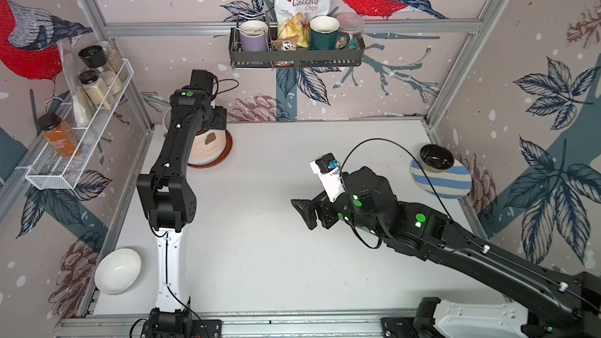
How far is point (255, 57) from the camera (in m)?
0.885
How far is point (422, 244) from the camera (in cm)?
46.4
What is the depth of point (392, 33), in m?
1.014
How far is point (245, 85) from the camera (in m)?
1.174
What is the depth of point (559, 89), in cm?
71.3
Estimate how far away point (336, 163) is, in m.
0.567
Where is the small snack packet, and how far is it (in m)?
(284, 44), 0.860 m
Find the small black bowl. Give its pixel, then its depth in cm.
(434, 158), 107.8 cm
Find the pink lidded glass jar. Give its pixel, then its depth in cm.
(351, 23), 86.2 cm
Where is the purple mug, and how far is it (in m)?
(253, 34), 0.810 m
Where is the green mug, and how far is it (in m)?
(324, 31), 0.807 m
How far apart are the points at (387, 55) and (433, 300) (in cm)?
79.4
